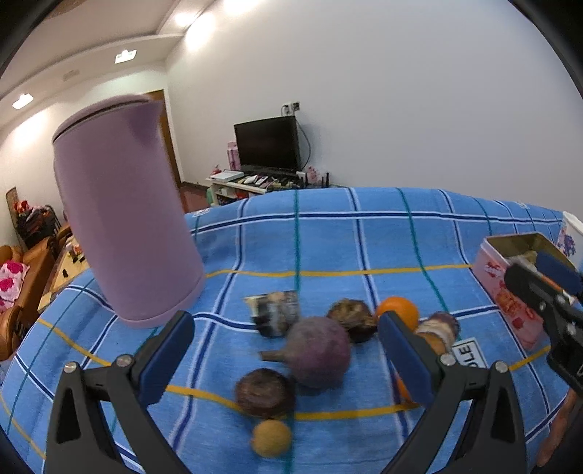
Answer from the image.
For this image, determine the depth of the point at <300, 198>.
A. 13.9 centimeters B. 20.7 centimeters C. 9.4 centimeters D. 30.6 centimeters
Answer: D.
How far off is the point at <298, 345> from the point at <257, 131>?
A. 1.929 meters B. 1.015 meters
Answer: A.
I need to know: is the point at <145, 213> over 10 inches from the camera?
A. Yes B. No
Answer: B.
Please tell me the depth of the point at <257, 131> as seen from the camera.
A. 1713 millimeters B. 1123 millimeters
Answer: A.
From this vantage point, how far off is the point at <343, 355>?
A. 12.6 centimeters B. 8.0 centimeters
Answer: A.
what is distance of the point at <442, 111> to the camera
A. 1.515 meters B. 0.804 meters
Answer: B.
